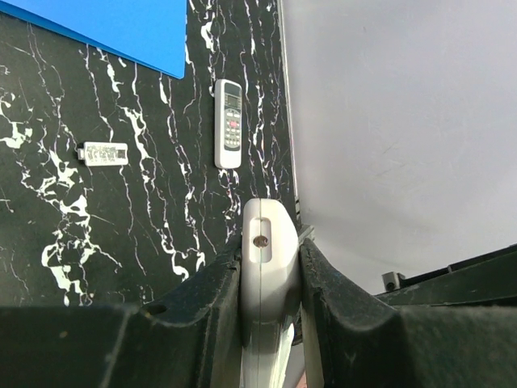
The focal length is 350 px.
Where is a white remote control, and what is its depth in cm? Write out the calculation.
Pixel: (228, 89)
Opposite edges: (228, 80), (228, 168)
Apparent size = 168 - 80 = 88 px
Actual size ~ 13.4 cm
Depth = focal length * actual size / apparent size = 350 * 13.4 / 88 = 53.3 cm
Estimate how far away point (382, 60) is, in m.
0.692
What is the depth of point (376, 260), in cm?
83.6
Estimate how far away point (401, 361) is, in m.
0.036
